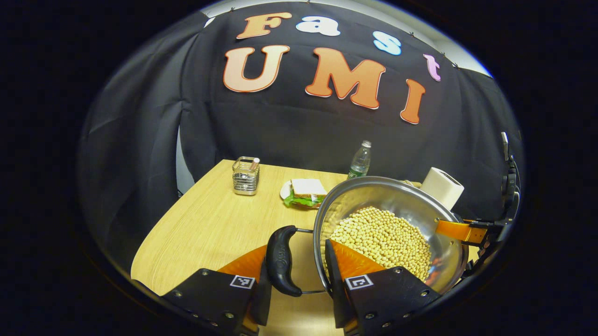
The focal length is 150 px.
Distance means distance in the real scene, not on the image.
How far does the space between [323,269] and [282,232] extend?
5.8cm

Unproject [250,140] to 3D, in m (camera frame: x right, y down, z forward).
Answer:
(-0.249, -0.177, 0.716)

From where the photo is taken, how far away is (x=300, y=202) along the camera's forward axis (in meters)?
0.419

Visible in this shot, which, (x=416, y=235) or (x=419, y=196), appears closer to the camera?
(x=416, y=235)

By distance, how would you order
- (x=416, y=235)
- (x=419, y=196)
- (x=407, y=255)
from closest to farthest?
(x=407, y=255) → (x=416, y=235) → (x=419, y=196)

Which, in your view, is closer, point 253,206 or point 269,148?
point 253,206

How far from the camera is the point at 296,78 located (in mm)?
541

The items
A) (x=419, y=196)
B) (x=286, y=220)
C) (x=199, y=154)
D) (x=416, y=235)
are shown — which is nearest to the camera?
(x=416, y=235)

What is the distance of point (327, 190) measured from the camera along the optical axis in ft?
1.755

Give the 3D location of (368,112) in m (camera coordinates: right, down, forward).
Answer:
(0.333, -0.319, 0.608)

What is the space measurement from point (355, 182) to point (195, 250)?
35.0 cm

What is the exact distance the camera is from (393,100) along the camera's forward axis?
55.3 cm

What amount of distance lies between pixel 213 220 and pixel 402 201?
0.428 m

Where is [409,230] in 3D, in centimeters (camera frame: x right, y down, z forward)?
(20.6, 12.6, 20.1)

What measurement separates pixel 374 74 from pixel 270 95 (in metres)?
0.516

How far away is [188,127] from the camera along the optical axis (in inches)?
23.33

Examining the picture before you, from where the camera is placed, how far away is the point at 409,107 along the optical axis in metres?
0.546

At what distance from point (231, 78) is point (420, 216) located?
2.907 feet

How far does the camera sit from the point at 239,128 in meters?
0.682

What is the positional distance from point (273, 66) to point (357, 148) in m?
0.609

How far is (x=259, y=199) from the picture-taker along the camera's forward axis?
432 millimetres

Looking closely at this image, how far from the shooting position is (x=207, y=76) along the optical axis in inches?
19.83
